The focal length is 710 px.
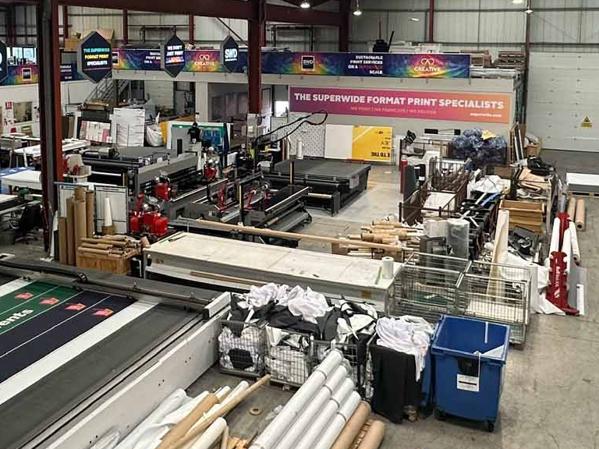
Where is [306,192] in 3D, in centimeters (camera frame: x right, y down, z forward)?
(16, -77, 1655)

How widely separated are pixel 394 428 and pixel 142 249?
15.6 feet

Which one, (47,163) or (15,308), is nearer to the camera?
(15,308)

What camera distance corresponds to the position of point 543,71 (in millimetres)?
27110

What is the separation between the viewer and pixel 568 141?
2757cm

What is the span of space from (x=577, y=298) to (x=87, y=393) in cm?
753

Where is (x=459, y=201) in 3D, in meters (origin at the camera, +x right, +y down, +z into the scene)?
(3.15, -0.48, 14.08)

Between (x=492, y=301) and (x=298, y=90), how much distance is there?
14609mm

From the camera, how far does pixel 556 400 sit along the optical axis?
7800 mm

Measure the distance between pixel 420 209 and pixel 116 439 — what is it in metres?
8.62

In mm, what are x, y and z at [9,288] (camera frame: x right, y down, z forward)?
(-3416, 734, 8353)

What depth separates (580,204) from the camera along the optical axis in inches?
628

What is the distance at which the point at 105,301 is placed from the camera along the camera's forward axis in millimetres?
8136

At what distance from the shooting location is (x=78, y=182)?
1190 cm

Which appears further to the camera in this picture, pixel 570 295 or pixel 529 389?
pixel 570 295

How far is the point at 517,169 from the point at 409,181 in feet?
10.7

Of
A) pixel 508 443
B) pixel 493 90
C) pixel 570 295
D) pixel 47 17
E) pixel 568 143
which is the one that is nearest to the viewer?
pixel 508 443

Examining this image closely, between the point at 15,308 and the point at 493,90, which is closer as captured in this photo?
the point at 15,308

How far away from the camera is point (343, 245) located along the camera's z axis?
34.7 ft

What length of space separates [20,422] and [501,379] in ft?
14.6

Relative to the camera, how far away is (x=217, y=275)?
30.8ft

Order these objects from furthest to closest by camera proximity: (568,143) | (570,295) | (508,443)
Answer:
(568,143)
(570,295)
(508,443)

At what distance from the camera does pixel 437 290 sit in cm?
953
